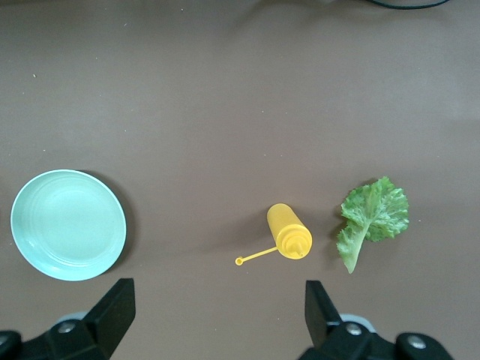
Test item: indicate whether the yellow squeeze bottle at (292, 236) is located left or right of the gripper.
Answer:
right
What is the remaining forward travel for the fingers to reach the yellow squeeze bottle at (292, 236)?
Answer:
0.211 m
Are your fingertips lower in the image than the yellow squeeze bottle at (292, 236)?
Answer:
yes
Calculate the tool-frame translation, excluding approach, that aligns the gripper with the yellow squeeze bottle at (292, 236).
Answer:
right: 0.079 m, then down: 0.037 m
